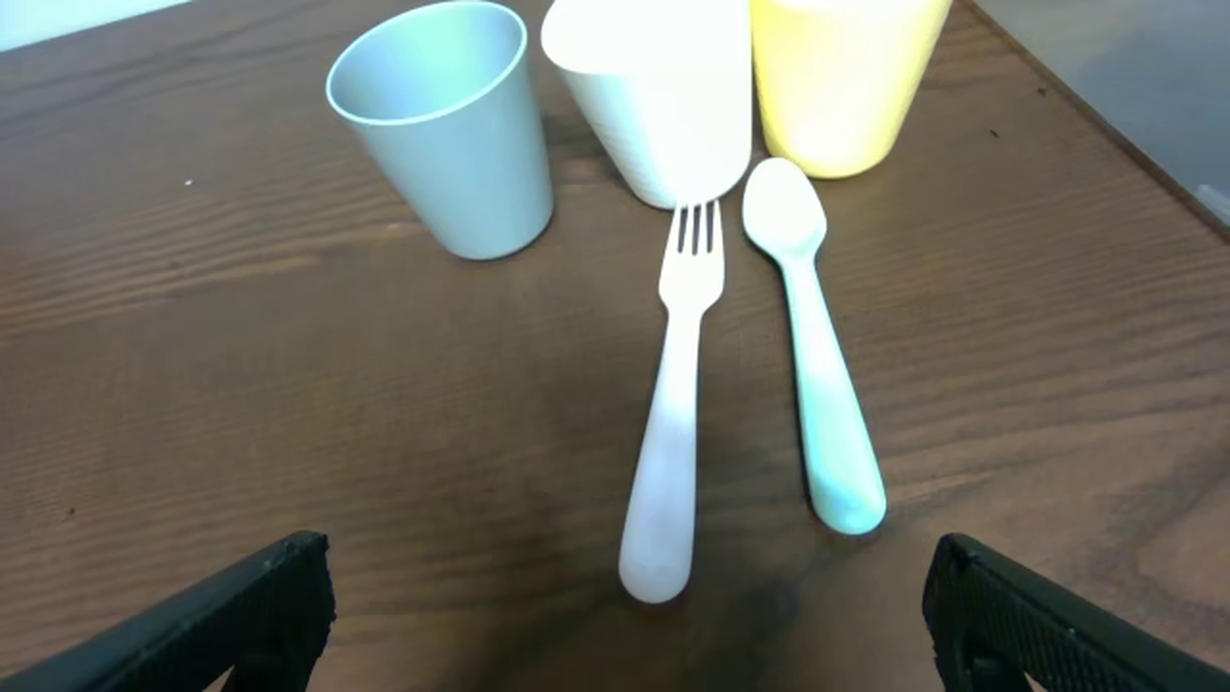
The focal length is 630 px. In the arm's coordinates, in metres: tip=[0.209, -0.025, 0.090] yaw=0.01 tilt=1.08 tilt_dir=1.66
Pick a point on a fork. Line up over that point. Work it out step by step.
Fork: at (660, 527)
Where the gripper would land: (667, 670)
Gap right in the picture ≈ 0.000 m
Gap up in the picture ≈ 0.039 m
Picture right, in the arm's axes = (cos(yaw), sin(yaw)) = (cos(0.01), sin(0.01)) = (1.000, 0.010)
Picture up, in the arm's axes = (-sin(yaw), cos(yaw)) = (-0.010, 1.000)
Move = gap right · picture right + gap up · picture up = 0.000 · (1.000, 0.010) + 0.039 · (-0.010, 1.000) = (0.000, 0.039) m
Goal = tip + move = (0.209, -0.025) + (0.000, 0.039) = (0.209, 0.014) m
Distance to move = √(0.000² + 0.039²) = 0.039 m
Lined up before moving (within 0.02 m)? 0.039 ≥ 0.02, so no
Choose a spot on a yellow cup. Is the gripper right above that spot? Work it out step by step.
Yellow cup: at (838, 49)
Where the gripper would land: (667, 670)
Gap right in the picture ≈ 0.073 m
Gap up in the picture ≈ 0.184 m
Picture right, in the arm's axes = (cos(yaw), sin(yaw)) = (cos(0.01), sin(0.01)) = (1.000, 0.010)
Picture up, in the arm's axes = (-sin(yaw), cos(yaw)) = (-0.010, 1.000)
Move = gap right · picture right + gap up · picture up = 0.073 · (1.000, 0.010) + 0.184 · (-0.010, 1.000) = (0.071, 0.185) m
Goal = tip + move = (0.209, -0.025) + (0.071, 0.185) = (0.280, 0.160) m
Distance to move = √(0.071² + 0.185²) = 0.198 m
Lined up (within 0.02 m)? 0.198 ≥ 0.02, so no
